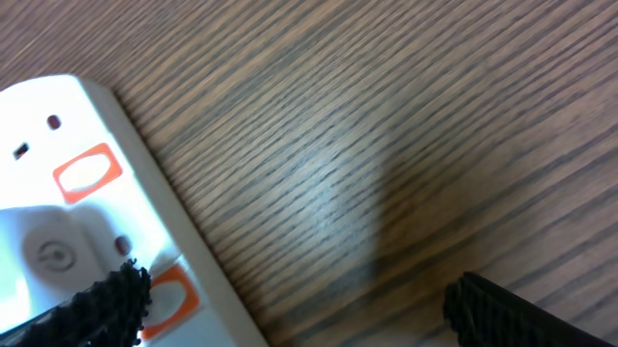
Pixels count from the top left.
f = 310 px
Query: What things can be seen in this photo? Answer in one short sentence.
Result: A white plastic object with orange-outlined markings and two black gripper tips are seen on a brown striped wood-look surface.
Query: Along the direction of approach, how far does the point at (170, 288) lie ahead of the tips?
Result: Roughly 0.8 cm
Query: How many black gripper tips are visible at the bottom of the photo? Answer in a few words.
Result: Two gripper tips
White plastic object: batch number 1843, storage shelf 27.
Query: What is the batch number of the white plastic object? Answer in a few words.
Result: Batch number 1843
Query: How far left or right of the fingertips is the point at (170, 288)?
Result: Left by 4.6 cm
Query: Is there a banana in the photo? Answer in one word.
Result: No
